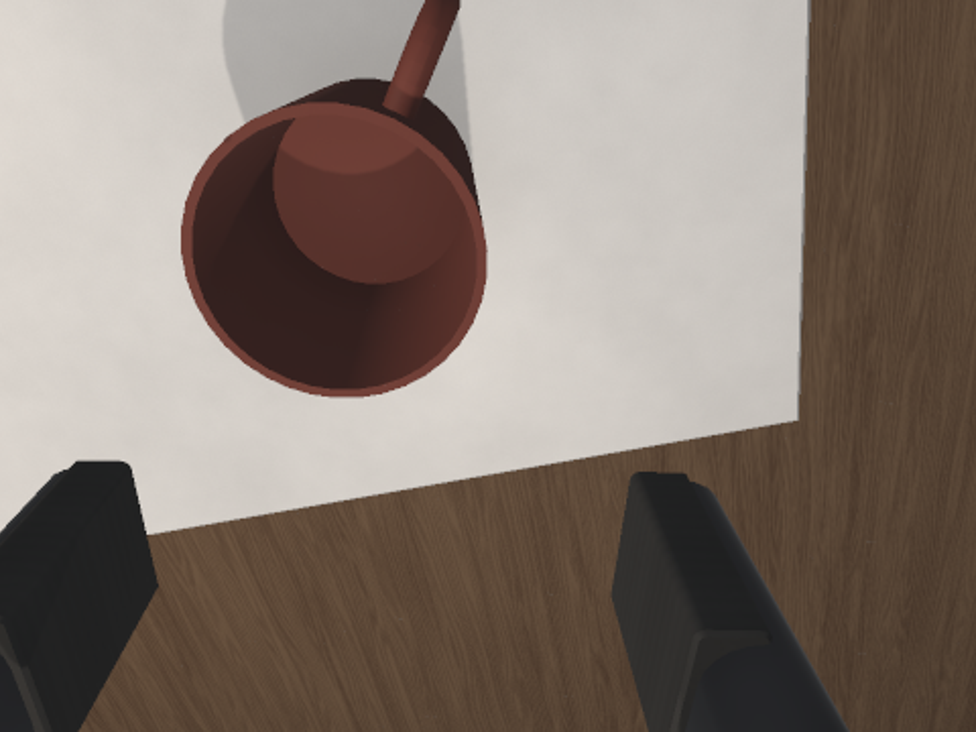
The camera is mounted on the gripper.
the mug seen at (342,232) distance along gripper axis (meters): 0.20
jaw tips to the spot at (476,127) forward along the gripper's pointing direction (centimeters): 21
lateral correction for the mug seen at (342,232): left
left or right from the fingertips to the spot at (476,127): right
